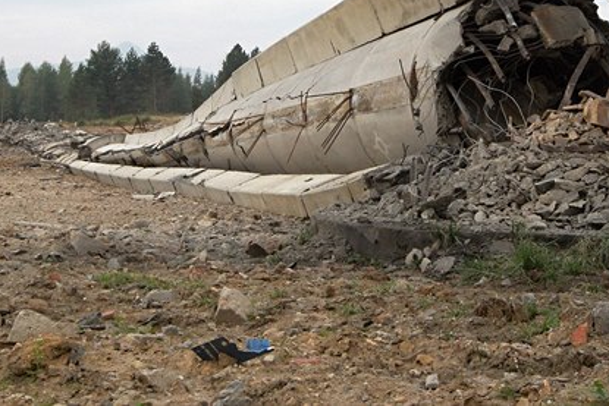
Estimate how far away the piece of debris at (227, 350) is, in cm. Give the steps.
Opposite edges: (191, 348), (272, 350)
Physical size: about 39.5 cm
Size in the image = sqrt((272 - 191)^2 + (350 - 348)^2) = 81 px
Focal length: about 860 px
Depth = focal length * physical size / size in the image = 860 * 39.5 / 81 = 419.4 cm
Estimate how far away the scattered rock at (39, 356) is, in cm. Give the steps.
Opposite edges: (5, 366), (82, 345)
Physical size: about 37.1 cm
Size in the image = sqrt((82 - 5)^2 + (366 - 345)^2) = 80 px
Depth = focal length * physical size / size in the image = 860 * 37.1 / 80 = 398.8 cm
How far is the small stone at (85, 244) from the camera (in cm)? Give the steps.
Opposite edges: (68, 233), (105, 252)
Physical size: about 36.2 cm
Size in the image = sqrt((105 - 68)^2 + (252 - 233)^2) = 42 px
Depth = focal length * physical size / size in the image = 860 * 36.2 / 42 = 741.2 cm
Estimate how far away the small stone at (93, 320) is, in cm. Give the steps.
Opposite edges: (78, 322), (105, 322)
Physical size: about 15.5 cm
Size in the image = 105 - 78 = 27 px
Depth = focal length * physical size / size in the image = 860 * 15.5 / 27 = 493.7 cm
